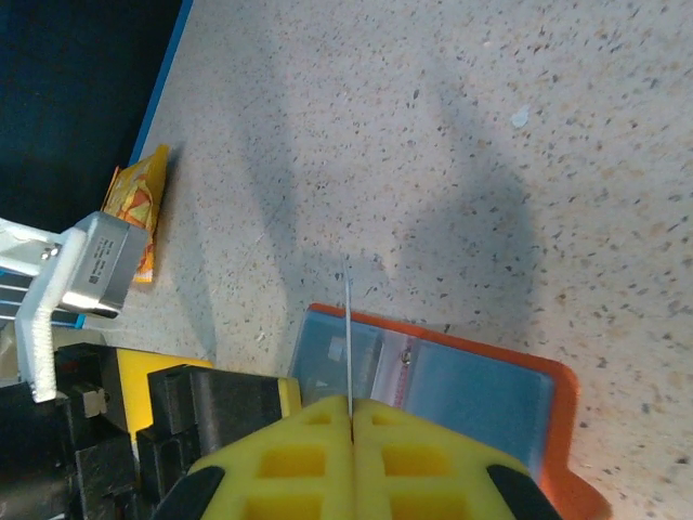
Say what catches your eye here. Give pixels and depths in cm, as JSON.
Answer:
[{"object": "holder", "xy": [466, 391], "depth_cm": 16.3}]

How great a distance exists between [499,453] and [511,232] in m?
0.120

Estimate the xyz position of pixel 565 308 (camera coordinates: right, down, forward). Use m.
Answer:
(0.078, 0.016, 0.151)

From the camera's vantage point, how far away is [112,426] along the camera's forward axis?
16.6cm

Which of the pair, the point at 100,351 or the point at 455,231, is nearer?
the point at 455,231

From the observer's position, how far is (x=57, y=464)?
0.156m

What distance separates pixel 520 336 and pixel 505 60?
124 mm

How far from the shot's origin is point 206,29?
0.449 metres

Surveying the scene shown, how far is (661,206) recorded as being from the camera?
138mm

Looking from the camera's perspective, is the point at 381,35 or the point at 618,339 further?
the point at 381,35

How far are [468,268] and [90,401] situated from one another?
15.6 cm

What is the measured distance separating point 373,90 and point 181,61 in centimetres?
33.5

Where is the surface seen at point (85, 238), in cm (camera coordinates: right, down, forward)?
(-11.0, -1.1, 17.6)

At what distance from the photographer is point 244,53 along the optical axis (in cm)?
37.5

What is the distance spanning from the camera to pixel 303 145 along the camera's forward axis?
281 mm

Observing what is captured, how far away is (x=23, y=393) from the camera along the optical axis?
0.162 metres

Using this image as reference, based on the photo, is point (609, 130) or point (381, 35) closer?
point (609, 130)

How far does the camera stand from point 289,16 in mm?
334
